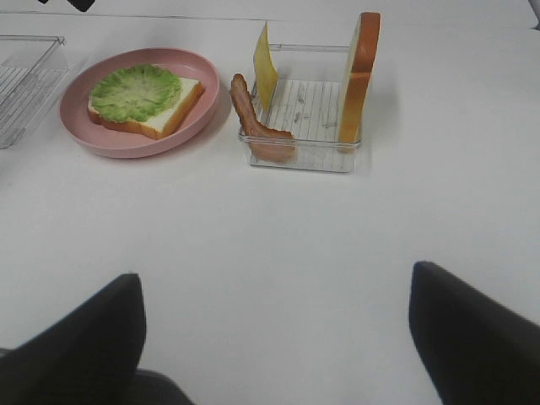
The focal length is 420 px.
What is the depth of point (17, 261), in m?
0.423
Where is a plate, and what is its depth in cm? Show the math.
Pixel: (102, 141)
Edges: (60, 102), (217, 102)
Size in the image = 217 - 60 = 157 px
True size ≈ 20.2 cm
Distance = focal length * true size / size in the image = 420 * 20.2 / 157 = 54.0 cm
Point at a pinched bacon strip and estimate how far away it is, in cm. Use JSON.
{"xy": [280, 153], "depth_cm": 46.6}
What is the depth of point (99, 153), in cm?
49.6
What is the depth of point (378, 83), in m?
0.580
